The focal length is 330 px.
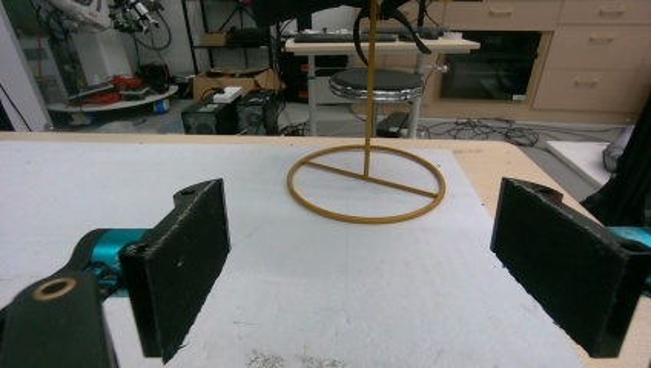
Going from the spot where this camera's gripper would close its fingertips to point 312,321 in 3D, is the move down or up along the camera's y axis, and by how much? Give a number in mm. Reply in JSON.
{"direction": "down", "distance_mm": 75}

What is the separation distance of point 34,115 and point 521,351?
2530mm

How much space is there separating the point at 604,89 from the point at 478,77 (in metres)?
0.76

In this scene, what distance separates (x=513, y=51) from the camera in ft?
7.21

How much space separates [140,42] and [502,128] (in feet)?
10.14

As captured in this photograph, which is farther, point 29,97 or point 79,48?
point 79,48

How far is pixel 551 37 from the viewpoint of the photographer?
206.0 cm

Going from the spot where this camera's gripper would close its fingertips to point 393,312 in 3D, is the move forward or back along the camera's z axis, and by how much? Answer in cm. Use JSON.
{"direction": "forward", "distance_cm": 8.9}

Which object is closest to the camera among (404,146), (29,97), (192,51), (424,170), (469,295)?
(469,295)

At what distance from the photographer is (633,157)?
893 millimetres

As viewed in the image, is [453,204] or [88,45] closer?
[453,204]

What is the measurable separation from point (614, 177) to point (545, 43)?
1.55 metres

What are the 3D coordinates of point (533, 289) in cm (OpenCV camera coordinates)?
(5.4, 2.8, 8.7)

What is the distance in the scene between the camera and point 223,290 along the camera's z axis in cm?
21.7

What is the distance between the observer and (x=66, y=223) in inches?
11.11

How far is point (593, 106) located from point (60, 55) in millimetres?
3734

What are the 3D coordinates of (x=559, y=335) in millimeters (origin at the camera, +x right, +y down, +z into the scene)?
(131, 85, 185)

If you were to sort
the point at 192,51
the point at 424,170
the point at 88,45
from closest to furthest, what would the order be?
1. the point at 424,170
2. the point at 88,45
3. the point at 192,51

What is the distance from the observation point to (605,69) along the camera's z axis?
6.792 feet

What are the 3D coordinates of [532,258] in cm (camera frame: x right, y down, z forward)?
(5.4, 2.0, 8.7)

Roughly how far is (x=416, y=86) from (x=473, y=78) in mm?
1538

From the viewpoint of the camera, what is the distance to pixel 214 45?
2822 millimetres

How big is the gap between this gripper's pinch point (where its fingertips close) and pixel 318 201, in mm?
199

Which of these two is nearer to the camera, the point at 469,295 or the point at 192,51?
the point at 469,295

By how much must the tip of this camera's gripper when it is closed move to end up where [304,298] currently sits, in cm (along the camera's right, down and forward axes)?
(-2.2, 6.6, 9.9)

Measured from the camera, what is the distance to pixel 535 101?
7.387 ft

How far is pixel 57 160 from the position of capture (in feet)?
1.30
